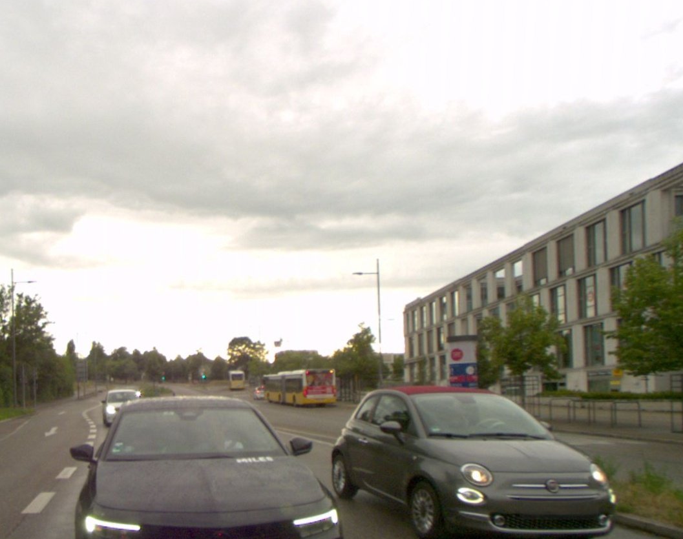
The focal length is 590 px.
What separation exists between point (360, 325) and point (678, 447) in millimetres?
32835

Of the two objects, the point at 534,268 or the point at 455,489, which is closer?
the point at 455,489

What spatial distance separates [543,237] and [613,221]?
1047 centimetres

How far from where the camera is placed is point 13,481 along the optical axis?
30.7ft

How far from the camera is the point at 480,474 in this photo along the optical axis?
584 cm

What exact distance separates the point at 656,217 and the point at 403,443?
1868 inches

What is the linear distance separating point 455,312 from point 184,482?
8304 centimetres

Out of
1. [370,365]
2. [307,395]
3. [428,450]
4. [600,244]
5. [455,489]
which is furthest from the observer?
[600,244]

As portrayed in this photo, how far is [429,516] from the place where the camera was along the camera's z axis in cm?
570

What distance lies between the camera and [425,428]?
860cm

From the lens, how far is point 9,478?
9.56m

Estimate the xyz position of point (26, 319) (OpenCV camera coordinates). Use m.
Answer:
(-30.53, 4.06, 52.58)

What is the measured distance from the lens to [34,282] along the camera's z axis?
38.2 metres

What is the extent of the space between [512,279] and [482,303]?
829 centimetres

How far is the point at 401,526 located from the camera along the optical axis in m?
6.88

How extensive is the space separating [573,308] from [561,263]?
480 centimetres

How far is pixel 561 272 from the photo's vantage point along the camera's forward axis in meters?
61.3

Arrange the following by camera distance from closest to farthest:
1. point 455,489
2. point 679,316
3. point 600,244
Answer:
point 455,489
point 679,316
point 600,244

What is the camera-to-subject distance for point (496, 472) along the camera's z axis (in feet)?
19.3

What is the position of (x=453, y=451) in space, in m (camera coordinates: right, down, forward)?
(1.07, 1.84, 6.30)

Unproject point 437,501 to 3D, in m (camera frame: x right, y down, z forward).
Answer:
(0.86, 2.16, 5.71)

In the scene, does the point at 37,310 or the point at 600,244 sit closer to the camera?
the point at 37,310

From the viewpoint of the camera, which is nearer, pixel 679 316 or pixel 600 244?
pixel 679 316
